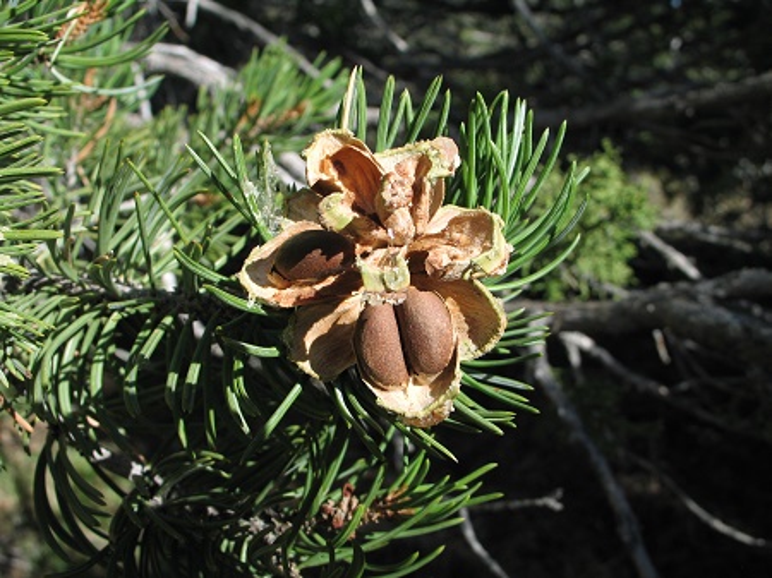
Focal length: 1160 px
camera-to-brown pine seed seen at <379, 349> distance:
178 millimetres
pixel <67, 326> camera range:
202 millimetres
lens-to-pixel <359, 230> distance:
182 millimetres
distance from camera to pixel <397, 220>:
180 millimetres
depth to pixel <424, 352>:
178 millimetres
